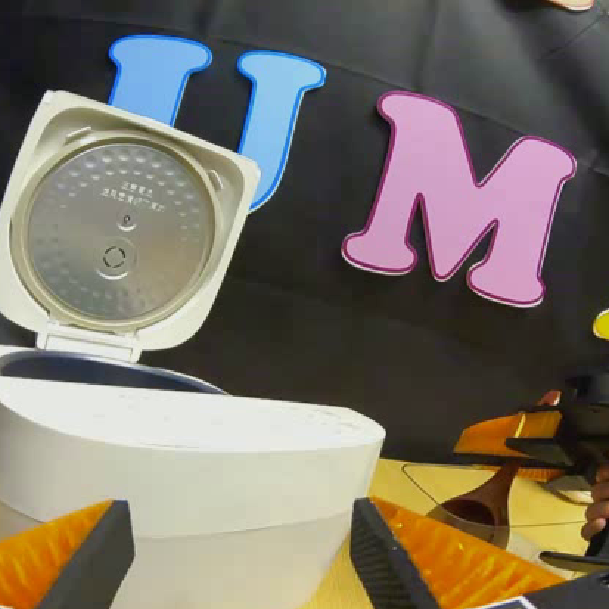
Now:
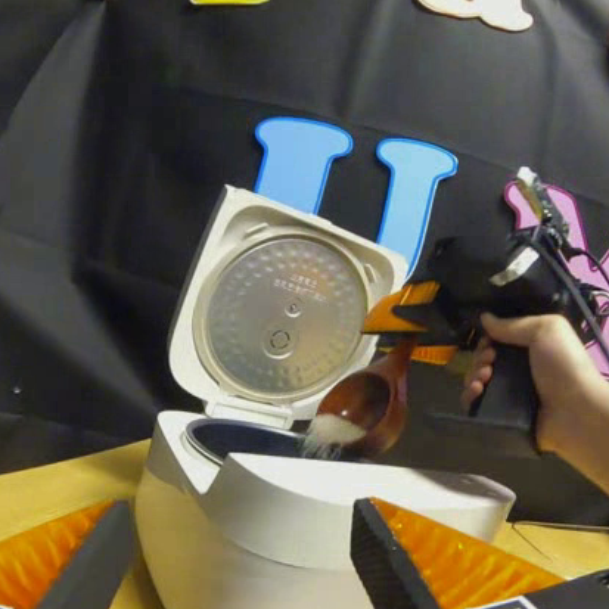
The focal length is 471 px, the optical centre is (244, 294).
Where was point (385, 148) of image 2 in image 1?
[247, 60]
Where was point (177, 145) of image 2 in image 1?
[28, 71]
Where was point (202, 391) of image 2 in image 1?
[31, 321]
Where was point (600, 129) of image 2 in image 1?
[487, 47]
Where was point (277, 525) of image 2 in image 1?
[35, 460]
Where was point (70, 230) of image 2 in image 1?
out of view
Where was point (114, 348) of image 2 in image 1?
out of view
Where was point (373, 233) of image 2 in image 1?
[231, 144]
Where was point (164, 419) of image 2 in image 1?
out of view
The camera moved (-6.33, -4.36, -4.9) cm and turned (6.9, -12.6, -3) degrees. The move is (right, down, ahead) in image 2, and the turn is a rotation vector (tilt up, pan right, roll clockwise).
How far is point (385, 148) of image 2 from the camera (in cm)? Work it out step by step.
In image 1: (247, 60)
Lens distortion: too large to triangulate
Estimated depth ≈ 69.9 cm
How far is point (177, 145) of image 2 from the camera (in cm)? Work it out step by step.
In image 1: (28, 71)
Lens distortion: too large to triangulate
Estimated depth ≈ 77.8 cm
